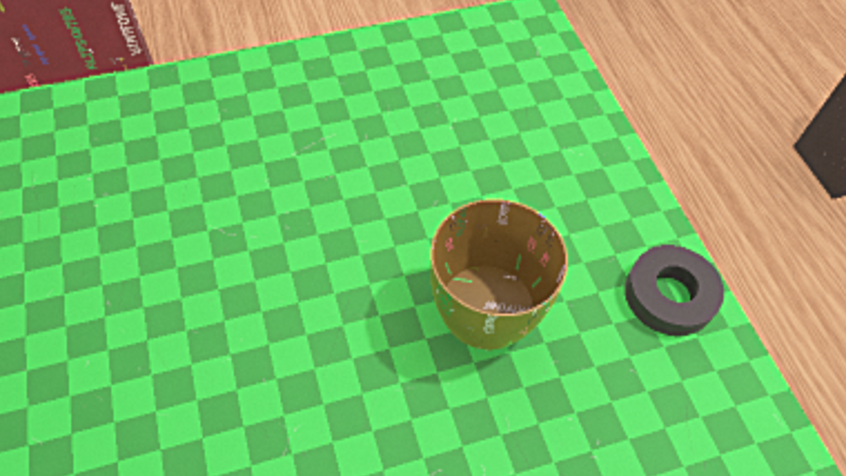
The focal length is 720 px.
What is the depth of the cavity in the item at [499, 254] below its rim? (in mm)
73
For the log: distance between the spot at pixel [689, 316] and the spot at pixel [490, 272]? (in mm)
150
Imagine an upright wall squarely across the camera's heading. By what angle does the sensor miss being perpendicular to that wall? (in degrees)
33
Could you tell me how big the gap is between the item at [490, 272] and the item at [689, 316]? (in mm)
69
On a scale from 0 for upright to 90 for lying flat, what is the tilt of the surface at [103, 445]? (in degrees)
90
